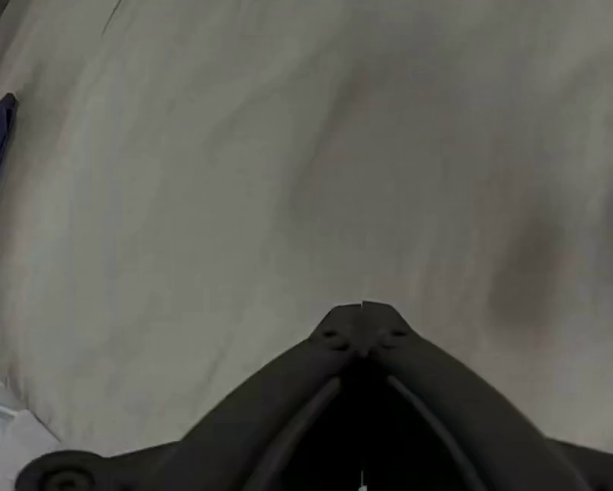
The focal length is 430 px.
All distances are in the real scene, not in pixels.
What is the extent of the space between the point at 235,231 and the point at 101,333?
0.377 feet

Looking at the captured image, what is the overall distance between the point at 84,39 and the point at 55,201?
159mm

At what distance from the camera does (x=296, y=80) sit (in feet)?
0.643

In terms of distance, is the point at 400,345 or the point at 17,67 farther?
the point at 17,67

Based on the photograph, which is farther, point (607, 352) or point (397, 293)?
point (397, 293)

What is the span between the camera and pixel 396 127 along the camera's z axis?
166mm

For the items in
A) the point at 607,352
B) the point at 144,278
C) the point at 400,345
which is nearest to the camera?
the point at 400,345

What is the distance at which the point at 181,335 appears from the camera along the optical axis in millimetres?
206

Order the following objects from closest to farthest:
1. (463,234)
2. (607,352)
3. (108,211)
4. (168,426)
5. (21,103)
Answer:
(607,352)
(463,234)
(168,426)
(108,211)
(21,103)

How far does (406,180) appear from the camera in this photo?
0.527 feet

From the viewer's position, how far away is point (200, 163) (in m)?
0.218

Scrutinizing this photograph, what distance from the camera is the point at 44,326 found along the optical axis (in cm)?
27.6

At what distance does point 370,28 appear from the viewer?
18.0 cm

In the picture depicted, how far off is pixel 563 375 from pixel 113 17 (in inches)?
15.51

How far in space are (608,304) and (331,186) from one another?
0.115m

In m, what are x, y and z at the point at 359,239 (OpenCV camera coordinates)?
(0.021, -0.002, 0.167)

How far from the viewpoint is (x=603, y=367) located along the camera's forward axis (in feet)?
0.381

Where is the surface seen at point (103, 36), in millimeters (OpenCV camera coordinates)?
(-181, -166, 314)

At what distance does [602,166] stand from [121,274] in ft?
0.788

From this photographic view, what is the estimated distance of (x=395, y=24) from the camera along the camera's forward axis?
0.173m

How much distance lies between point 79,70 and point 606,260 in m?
0.390

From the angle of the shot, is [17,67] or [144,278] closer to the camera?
[144,278]

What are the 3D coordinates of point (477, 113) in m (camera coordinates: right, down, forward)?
(0.065, -0.049, 0.149)
